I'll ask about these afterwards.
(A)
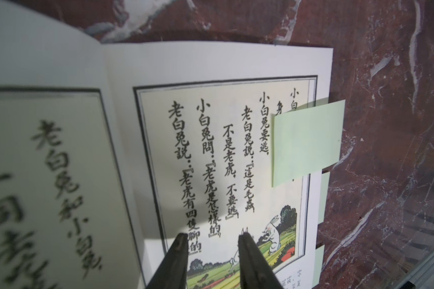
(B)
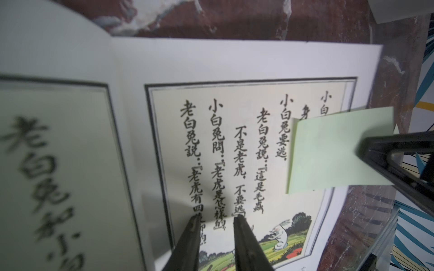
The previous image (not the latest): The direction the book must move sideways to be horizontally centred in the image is right.
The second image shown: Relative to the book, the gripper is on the right.
